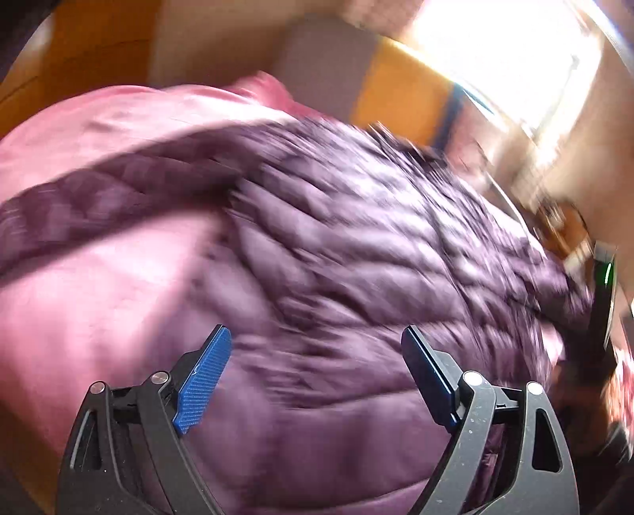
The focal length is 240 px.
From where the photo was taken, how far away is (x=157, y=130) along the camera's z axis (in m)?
0.26

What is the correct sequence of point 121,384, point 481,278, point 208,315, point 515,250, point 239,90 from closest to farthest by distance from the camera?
point 121,384, point 208,315, point 481,278, point 515,250, point 239,90

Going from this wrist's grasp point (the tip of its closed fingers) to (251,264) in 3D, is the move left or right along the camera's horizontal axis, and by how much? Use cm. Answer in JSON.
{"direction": "left", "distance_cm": 4.2}

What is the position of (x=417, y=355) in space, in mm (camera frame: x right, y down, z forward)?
(43, 39, 94)

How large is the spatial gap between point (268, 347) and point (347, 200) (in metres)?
0.17

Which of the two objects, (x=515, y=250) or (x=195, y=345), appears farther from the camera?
(x=515, y=250)

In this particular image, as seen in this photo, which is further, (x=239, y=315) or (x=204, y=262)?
(x=204, y=262)

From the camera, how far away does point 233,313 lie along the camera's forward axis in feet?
0.45

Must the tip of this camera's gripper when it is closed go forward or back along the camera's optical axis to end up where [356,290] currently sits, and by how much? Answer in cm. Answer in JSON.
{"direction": "forward", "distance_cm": 4.0}

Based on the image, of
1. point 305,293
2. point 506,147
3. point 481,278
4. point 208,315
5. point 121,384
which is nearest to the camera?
point 121,384

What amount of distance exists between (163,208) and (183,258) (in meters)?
0.06

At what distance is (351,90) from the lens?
2.704 feet

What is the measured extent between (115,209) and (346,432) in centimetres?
23.4

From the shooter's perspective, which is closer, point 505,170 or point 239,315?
point 239,315

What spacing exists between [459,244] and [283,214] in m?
0.22

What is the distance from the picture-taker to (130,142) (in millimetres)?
227

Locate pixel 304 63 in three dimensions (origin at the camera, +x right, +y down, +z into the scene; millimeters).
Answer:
(-47, -815, 748)

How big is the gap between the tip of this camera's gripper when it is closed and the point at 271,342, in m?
0.03

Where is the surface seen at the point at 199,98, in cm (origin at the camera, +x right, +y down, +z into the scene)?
(-23.5, -33.7, 36.8)

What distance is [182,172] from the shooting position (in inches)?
7.25

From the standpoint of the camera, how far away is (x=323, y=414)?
0.373ft

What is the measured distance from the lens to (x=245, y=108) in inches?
15.04

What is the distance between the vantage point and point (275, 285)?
15.6 centimetres

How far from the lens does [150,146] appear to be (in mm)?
214

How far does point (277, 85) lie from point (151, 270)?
0.91 meters

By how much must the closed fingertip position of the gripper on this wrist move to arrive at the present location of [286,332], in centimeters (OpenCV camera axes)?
(-1.7, 0.4, 0.8)

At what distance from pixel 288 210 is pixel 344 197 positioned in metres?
0.07
